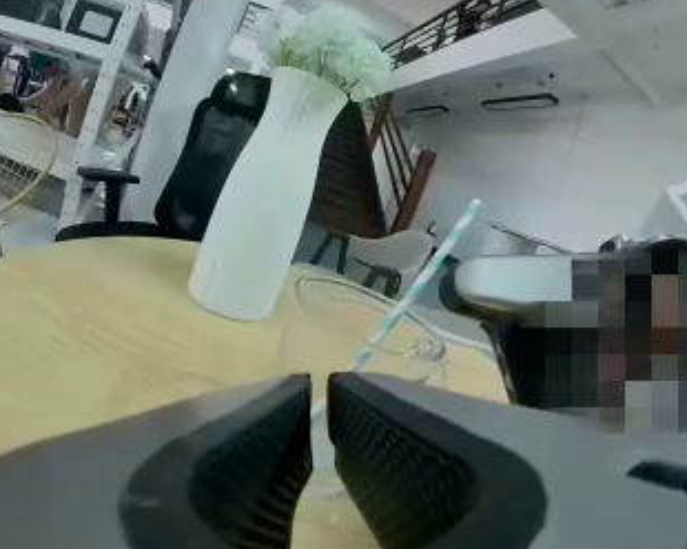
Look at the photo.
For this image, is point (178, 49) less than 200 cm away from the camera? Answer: yep
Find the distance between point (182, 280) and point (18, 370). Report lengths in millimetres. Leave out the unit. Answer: 207
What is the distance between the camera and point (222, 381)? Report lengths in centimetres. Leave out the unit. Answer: 22.5
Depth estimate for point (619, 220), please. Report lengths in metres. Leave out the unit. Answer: 2.857
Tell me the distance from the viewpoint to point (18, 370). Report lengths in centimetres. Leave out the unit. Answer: 13.9
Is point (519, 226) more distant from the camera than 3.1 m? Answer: yep
